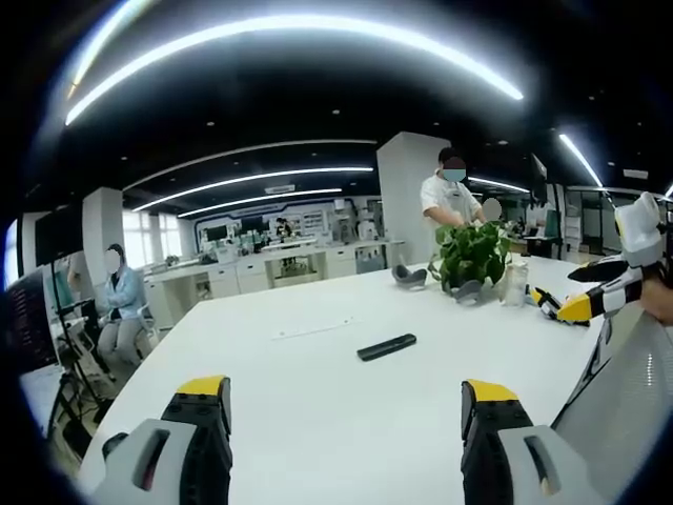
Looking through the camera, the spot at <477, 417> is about 0.2 ft away.
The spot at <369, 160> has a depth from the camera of 11.9 ft.
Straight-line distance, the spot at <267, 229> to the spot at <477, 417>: 16.0 ft.
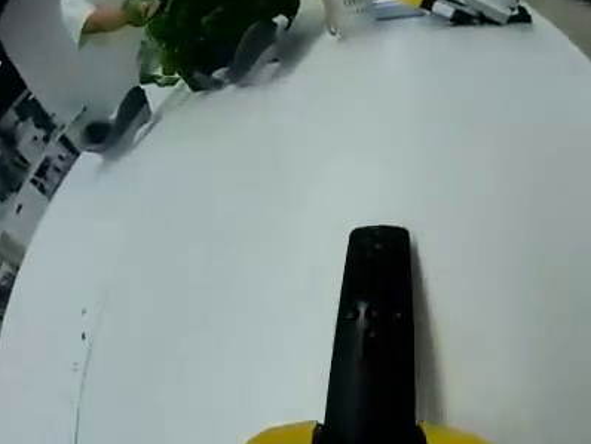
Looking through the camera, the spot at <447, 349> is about 0.5 ft away.
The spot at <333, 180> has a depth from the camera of 0.8 ft.
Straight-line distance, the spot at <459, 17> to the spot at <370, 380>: 1.7 ft.
